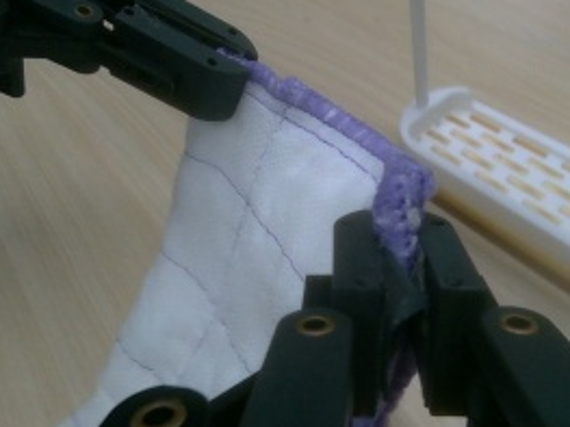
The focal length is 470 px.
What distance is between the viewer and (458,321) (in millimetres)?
72

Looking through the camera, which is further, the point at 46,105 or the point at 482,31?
the point at 46,105

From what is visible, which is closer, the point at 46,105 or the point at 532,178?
the point at 532,178

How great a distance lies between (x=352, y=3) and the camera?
1.350 feet

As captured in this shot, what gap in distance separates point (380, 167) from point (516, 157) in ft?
0.565

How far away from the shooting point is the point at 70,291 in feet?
0.921

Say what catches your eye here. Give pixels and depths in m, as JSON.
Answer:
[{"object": "cloth", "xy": [243, 226], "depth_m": 0.147}]

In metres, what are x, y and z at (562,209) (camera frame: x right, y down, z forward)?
(0.141, -0.002, 0.223)

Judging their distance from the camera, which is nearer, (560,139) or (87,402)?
(87,402)

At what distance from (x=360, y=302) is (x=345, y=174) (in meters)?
0.053

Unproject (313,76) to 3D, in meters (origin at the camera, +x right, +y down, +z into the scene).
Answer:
(0.022, -0.103, 0.356)

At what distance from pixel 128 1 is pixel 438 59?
24.9 centimetres

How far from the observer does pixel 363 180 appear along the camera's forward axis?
118 mm

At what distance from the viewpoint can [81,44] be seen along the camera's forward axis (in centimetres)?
13.9

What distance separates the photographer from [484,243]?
0.236 m

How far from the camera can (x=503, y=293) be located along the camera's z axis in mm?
217

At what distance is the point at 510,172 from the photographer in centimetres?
24.5

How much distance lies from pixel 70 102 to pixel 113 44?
0.287 m
